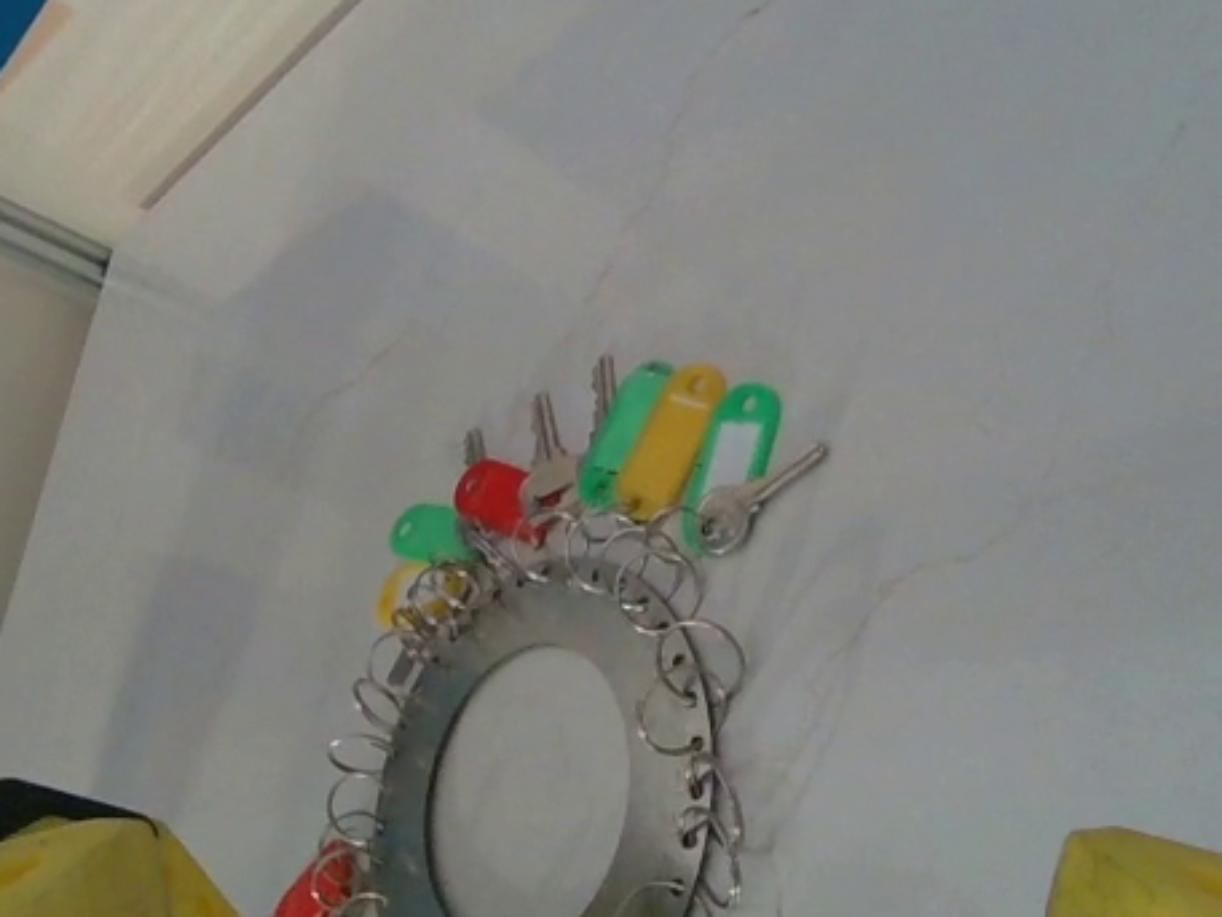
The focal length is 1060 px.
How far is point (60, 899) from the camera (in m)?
0.078
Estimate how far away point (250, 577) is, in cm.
47.7
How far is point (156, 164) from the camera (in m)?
0.837
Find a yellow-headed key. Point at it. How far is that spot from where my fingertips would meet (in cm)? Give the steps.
Where the fingertips would meet: at (607, 872), depth ≈ 9.4 cm
Yellow-headed key: at (655, 475), depth ≈ 29.7 cm
Ahead = object depth − fingertip depth = 29.7 − 9.4 = 20.3 cm
Right of the fingertips ≈ 1.6 cm
Down from the fingertips ≈ -3.9 cm
Total distance = √(ahead² + right² + down²) = √(20.3² + 1.6² + (-3.9)²) = 20.7 cm
